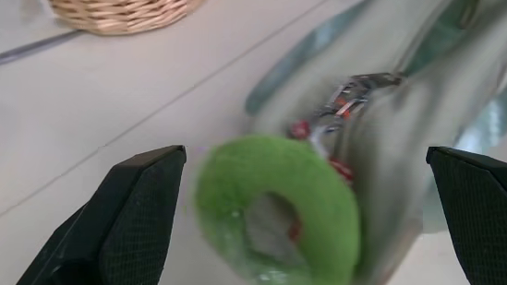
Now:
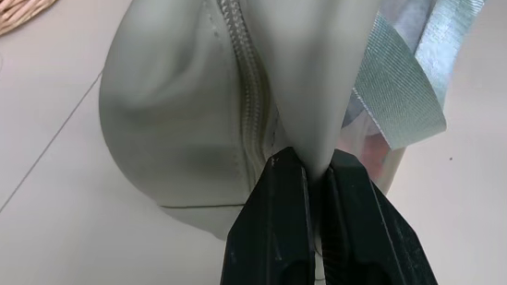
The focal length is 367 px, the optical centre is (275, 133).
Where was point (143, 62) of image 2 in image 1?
[291, 108]
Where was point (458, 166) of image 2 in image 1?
[448, 263]
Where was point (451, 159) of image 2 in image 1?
[444, 255]
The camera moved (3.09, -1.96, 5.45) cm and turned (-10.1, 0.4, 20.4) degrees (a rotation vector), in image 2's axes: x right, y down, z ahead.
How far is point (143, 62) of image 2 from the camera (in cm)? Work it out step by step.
In image 1: (291, 108)
Lens distortion: small
Corrected for the turn = (291, 108) rotated by (10.1, -0.4, -20.4) degrees = (267, 39)
Disparity in x = 267 - 143 = 124 px
Pixels from centre = 267 - 275 = -8 px
Depth = (focal length * move right - pixels from centre * move ahead) / disparity = (367 * 3.09 - (-8) * 5.45) / 124 = (1134.03 - (-43.6)) / 124 = 1177.63 / 124 = 9.5 cm
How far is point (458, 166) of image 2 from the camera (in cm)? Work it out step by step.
In image 1: (448, 263)
Lens distortion: small
Corrected for the turn = (448, 263) rotated by (10.1, -0.4, -20.4) degrees = (462, 130)
Disparity in y = 130 - 166 = -36 px
Pixels from centre = 130 - 133 = -3 px
Depth = (focal length * move down - pixels from centre * move ahead) / disparity = (367 * (-1.96) - (-3) * 5.45) / (-36) = (-719.32 - (-16.35)) / (-36) = -702.97 / (-36) = 19.5 cm
